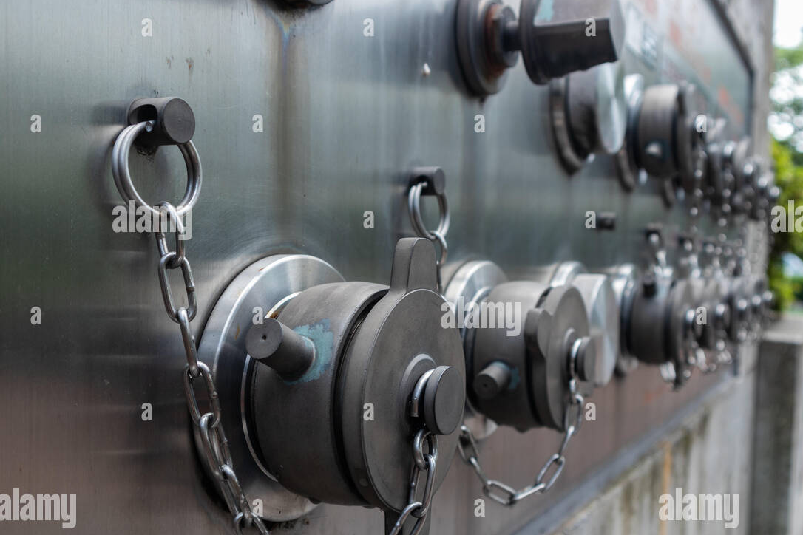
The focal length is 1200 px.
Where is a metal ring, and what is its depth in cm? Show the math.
Location: (129, 182)
Edges: (114, 150), (199, 192)
Span in pixels = √((199 − 114)² + (192 − 150)²) = 95 px
True span ≈ 3.4 cm
Distance from the camera = focal length × true span / span in pixels = 1200 × 3.4 / 95 = 42.9 cm
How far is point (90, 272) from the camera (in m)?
0.428
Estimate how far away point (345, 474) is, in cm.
45.4
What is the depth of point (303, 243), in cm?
52.5
